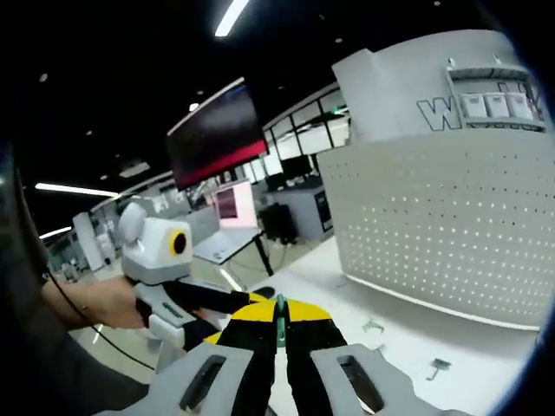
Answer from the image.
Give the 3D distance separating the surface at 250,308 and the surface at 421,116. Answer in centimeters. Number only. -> 285.8
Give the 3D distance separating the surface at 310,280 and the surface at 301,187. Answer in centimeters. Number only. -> 219.6
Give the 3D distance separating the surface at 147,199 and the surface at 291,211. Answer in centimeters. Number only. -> 435.9
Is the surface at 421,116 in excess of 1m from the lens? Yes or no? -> yes
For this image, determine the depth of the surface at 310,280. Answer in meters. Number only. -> 0.565
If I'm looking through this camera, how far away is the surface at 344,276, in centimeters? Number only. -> 52.6
